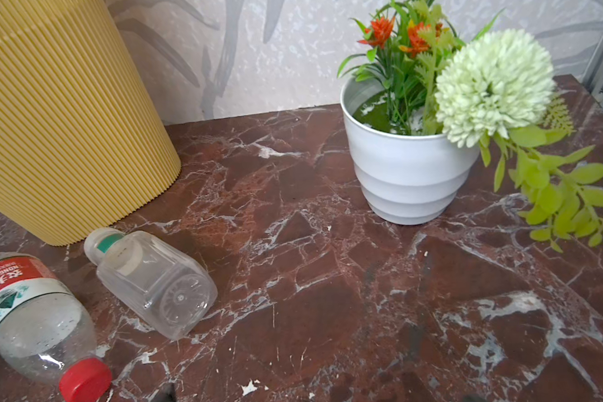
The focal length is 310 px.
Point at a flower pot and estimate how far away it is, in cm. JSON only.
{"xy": [413, 171], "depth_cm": 24.5}
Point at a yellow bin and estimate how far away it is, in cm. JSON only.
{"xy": [21, 105], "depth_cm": 27.5}
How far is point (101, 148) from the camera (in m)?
0.337
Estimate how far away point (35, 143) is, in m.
0.297
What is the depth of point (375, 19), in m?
0.241
